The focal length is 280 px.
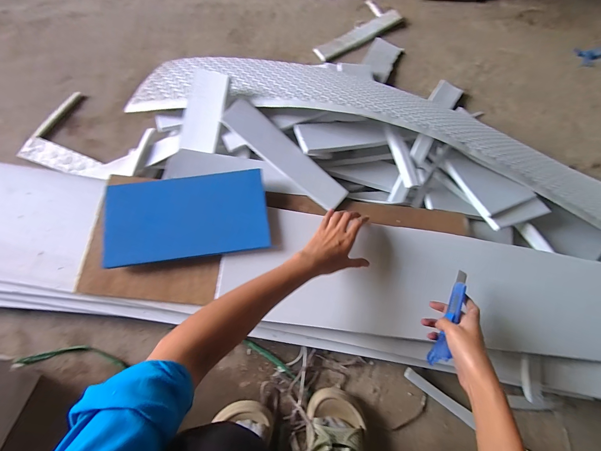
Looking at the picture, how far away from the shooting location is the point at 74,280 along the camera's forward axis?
49.5cm

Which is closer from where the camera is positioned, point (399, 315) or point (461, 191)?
point (399, 315)

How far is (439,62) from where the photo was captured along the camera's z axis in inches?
31.46

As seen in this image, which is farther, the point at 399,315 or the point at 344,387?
the point at 344,387

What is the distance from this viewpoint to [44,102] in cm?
70.9

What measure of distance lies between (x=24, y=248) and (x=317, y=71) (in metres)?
0.695

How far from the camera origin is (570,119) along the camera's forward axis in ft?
2.521

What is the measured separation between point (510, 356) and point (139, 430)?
1.938 ft

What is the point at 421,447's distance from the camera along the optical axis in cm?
51.6

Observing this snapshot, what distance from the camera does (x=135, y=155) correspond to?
2.034 feet

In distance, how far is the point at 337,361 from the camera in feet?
1.805

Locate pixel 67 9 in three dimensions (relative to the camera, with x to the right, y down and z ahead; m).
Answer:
(-0.679, -0.630, 0.823)

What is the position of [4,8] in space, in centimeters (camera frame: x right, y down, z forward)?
(-84.0, -61.6, 80.2)

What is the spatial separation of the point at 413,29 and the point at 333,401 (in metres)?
0.988

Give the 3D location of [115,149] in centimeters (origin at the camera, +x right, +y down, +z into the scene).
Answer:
(-45.1, -18.4, 68.6)

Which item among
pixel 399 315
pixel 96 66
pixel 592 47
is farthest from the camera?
pixel 592 47

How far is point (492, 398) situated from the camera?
1.032 ft

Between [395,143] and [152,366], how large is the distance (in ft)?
1.866

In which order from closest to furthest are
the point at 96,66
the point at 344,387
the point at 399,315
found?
the point at 399,315
the point at 344,387
the point at 96,66

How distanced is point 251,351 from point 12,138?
2.479 feet

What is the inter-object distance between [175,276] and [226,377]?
0.696 feet

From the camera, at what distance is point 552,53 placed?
845mm

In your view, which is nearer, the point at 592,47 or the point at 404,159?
the point at 404,159
